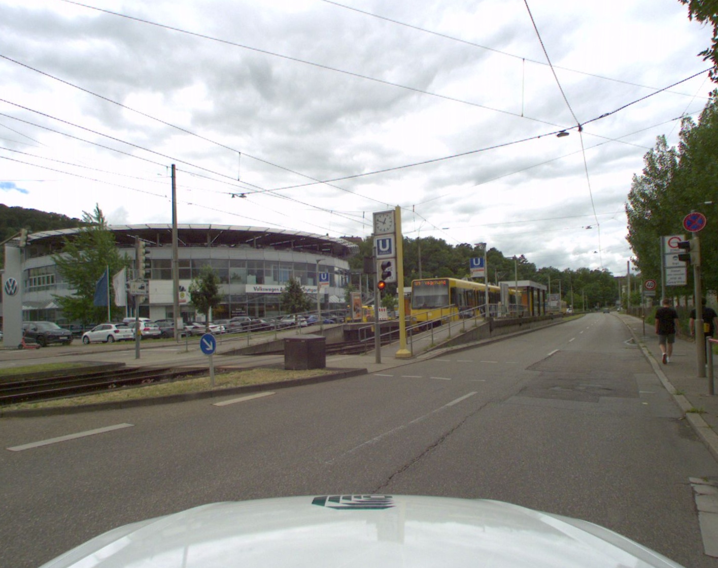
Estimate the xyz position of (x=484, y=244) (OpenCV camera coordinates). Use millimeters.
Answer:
(6498, -2003, 26121)

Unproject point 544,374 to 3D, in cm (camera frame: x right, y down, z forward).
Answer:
(435, 214, 1167)

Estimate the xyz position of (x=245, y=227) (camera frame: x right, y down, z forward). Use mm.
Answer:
(-14573, -6975, 62392)

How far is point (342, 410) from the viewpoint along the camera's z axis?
24.1 ft

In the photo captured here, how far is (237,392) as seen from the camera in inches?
344

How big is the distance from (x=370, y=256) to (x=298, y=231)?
53193 mm

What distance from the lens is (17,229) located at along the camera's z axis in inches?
878

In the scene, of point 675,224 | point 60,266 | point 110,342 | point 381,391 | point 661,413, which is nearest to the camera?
point 661,413

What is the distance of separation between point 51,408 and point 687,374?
13.0m

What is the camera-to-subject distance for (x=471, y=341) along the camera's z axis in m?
22.3

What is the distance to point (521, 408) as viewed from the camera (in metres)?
7.47

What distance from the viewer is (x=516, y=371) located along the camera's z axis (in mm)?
12170

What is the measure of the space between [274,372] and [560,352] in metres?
11.9

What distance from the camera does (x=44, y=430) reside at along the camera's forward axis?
5.98m

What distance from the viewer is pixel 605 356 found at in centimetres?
1691

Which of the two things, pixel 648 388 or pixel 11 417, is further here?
pixel 648 388

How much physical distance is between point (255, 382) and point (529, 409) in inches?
191

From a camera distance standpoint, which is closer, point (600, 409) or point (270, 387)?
point (600, 409)

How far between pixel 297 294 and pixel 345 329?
70.9ft

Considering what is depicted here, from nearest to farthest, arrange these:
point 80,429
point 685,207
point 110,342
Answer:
point 80,429 → point 685,207 → point 110,342

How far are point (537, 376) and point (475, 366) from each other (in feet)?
6.98

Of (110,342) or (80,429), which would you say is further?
(110,342)

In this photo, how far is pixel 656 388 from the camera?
964 centimetres
